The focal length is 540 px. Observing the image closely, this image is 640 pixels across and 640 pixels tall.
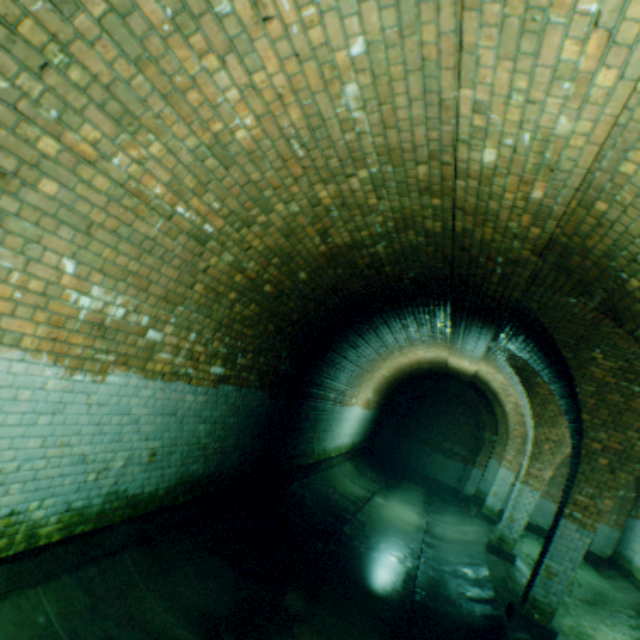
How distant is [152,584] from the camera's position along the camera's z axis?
5221 millimetres

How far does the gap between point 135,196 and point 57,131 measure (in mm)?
807

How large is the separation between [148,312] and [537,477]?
11.8 meters

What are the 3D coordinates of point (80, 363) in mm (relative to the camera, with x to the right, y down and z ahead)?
(-1796, 326, 3837)

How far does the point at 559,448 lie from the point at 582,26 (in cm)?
1246

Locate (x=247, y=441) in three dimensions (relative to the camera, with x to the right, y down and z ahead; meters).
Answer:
(-1.16, 1.90, 8.28)

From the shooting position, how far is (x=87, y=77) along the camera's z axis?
2.60 m

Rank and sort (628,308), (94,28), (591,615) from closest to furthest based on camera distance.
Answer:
1. (94,28)
2. (628,308)
3. (591,615)

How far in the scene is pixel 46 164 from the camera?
9.13 feet

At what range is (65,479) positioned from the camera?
164 inches

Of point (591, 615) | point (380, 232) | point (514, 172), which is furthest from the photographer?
point (591, 615)

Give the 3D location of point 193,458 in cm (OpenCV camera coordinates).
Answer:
(-160, 173, 652)

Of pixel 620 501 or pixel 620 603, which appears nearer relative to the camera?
pixel 620 603

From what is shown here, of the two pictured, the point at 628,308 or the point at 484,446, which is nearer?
the point at 628,308

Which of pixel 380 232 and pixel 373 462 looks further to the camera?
pixel 373 462

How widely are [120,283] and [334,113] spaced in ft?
6.24

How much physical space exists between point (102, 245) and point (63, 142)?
2.85ft

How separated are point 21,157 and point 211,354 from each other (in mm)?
3481

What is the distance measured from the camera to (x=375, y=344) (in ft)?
42.0

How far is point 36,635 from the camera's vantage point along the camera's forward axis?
367cm

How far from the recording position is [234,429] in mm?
7516

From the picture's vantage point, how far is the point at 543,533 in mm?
22424

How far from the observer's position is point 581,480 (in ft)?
28.9
